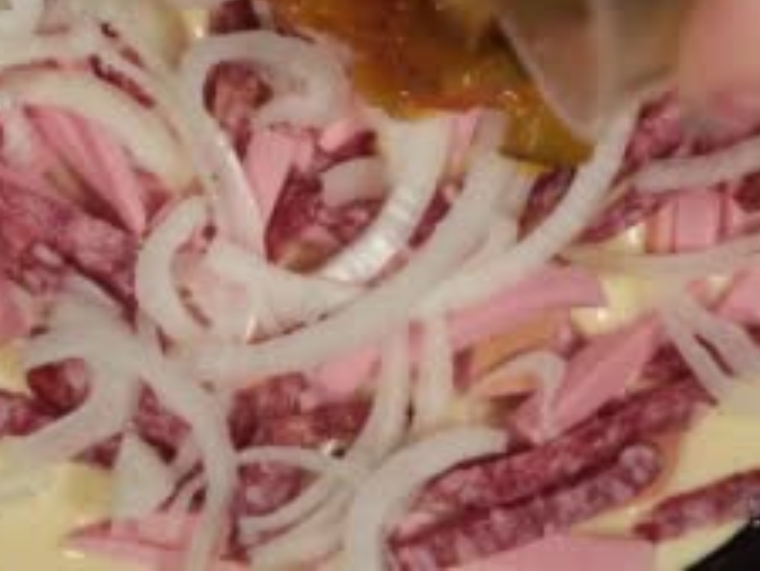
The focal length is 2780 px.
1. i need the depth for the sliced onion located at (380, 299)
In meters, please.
Close to 0.427 meters.
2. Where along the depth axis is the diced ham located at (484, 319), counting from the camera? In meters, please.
I'd say 0.433 meters.
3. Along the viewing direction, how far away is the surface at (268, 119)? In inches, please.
17.0 inches from the camera.
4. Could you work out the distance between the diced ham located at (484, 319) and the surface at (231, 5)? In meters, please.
Best guess: 0.063 meters.
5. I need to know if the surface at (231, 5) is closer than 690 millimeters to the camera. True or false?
true
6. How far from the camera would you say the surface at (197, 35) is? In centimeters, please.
Its depth is about 44.0 centimeters.
